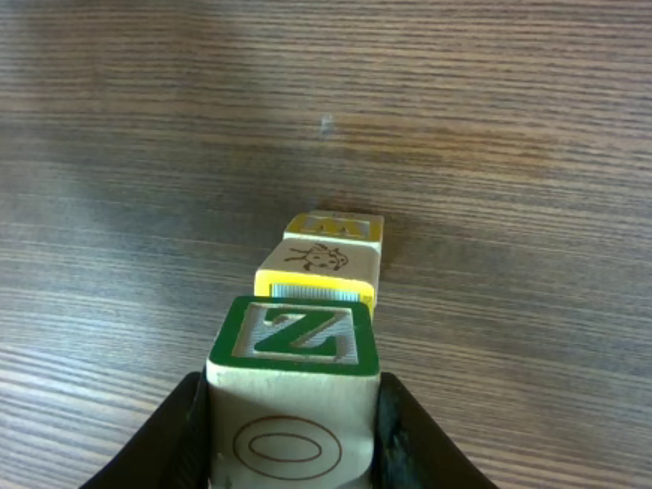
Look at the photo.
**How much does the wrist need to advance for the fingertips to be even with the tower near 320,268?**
3.4 cm.

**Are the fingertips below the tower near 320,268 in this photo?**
Yes.

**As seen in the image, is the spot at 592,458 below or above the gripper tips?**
Below.

